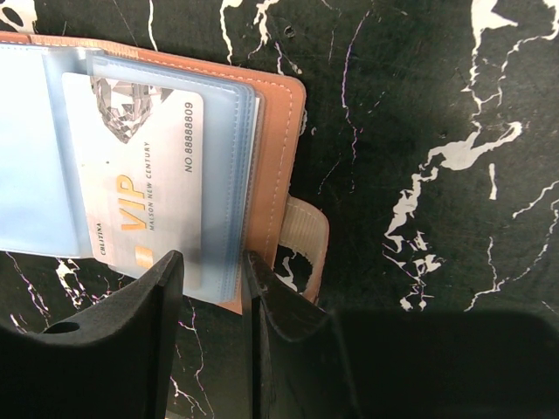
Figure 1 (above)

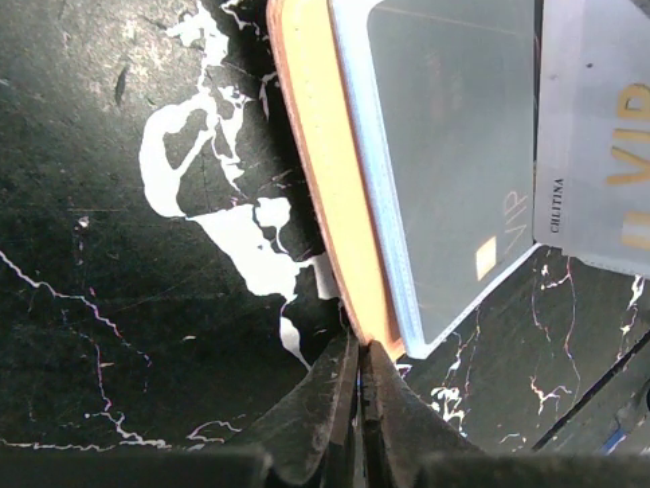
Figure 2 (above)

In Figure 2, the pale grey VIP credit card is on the right.
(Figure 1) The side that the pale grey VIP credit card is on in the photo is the left.
